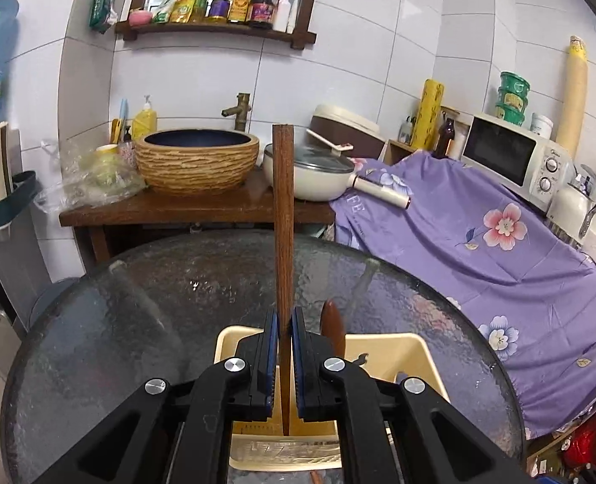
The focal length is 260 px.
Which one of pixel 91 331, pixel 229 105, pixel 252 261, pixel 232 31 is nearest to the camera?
pixel 91 331

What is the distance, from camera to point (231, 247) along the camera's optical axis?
49.8 centimetres

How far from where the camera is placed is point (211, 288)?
391 mm

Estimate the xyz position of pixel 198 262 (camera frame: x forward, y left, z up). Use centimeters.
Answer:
(43.8, 17.7, -3.6)

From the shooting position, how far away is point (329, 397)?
0.225 feet

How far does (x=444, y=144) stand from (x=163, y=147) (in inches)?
40.41

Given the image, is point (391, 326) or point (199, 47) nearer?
point (391, 326)

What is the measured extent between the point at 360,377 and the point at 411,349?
0.123m

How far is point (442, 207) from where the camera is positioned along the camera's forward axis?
0.808 m

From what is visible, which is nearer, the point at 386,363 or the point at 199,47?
the point at 386,363

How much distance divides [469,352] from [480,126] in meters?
0.897

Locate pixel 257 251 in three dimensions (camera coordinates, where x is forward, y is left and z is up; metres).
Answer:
(0.502, 0.078, -0.019)

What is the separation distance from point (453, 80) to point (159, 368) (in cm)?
149.7

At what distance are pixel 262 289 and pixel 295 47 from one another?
92.9cm

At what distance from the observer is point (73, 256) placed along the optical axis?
23.01 inches

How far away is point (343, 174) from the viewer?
0.706 meters

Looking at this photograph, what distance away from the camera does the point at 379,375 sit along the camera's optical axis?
0.609 feet

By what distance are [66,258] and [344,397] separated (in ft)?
2.979

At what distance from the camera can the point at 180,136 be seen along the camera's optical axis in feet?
2.576

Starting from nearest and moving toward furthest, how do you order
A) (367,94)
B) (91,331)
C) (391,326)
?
(91,331)
(391,326)
(367,94)

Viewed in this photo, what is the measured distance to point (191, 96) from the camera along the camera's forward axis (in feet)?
2.665

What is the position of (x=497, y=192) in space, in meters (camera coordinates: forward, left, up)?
(0.688, -0.692, 0.174)
